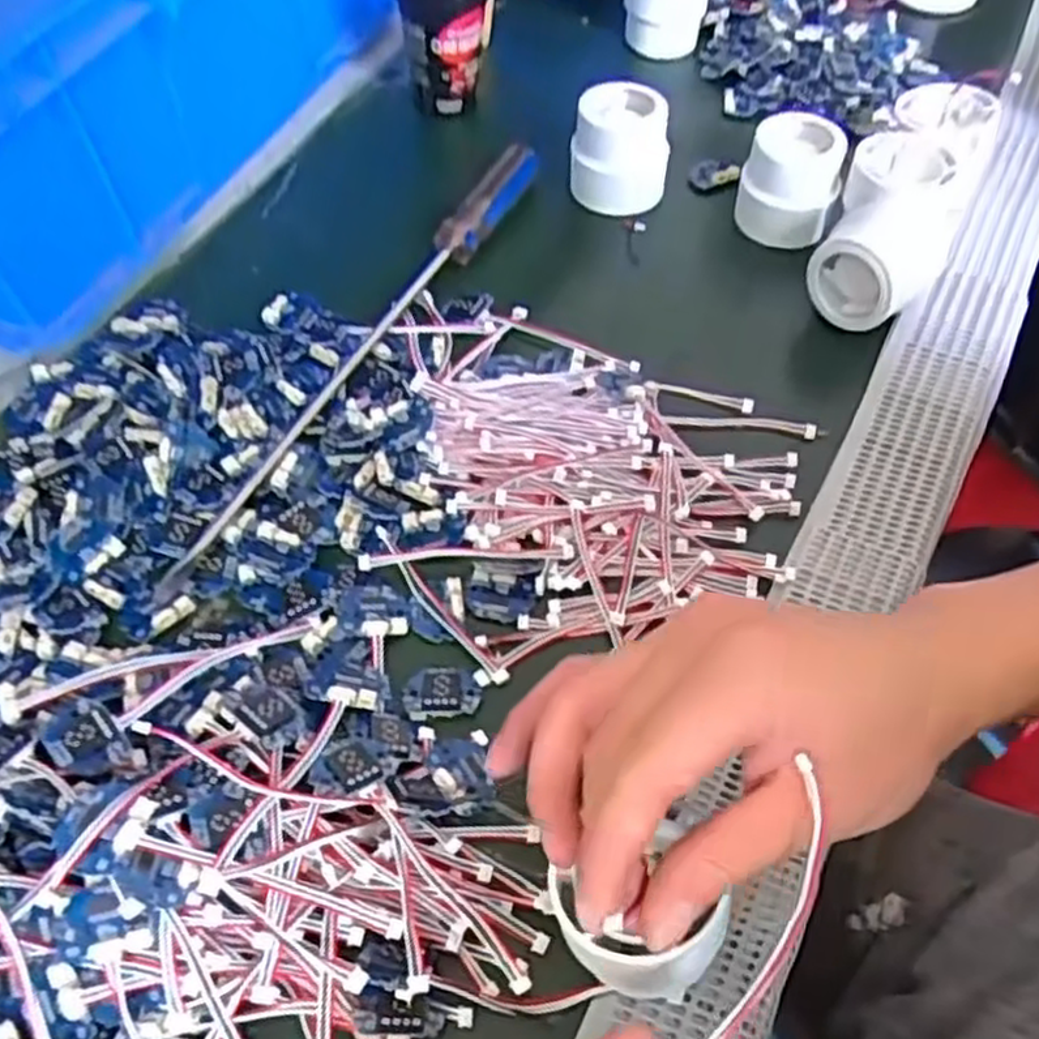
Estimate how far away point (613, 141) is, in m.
0.490
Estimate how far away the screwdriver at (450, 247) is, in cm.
45.4
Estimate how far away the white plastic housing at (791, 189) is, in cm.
50.2
